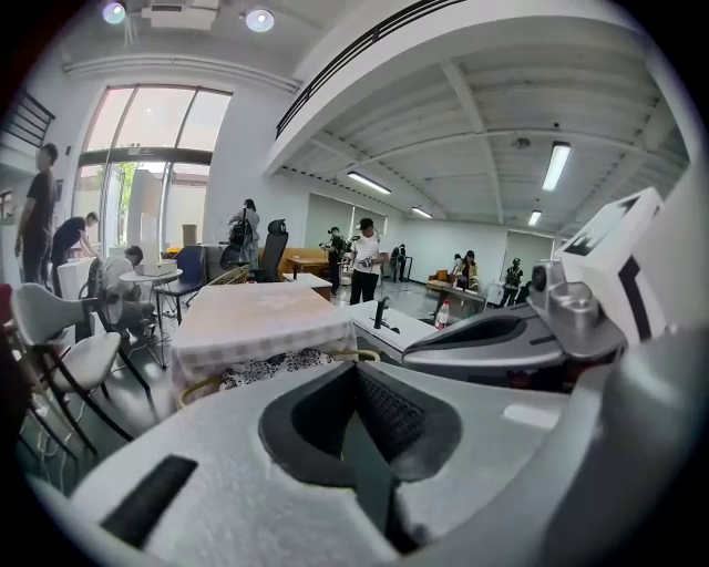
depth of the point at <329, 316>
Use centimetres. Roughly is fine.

about 68 centimetres

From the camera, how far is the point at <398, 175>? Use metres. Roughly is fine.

about 3.31 metres

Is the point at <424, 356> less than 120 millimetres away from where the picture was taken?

yes

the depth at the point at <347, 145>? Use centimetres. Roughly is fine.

about 237 centimetres

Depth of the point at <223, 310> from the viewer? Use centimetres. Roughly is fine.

about 56 centimetres

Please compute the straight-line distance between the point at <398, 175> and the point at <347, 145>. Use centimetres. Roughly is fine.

about 143 centimetres

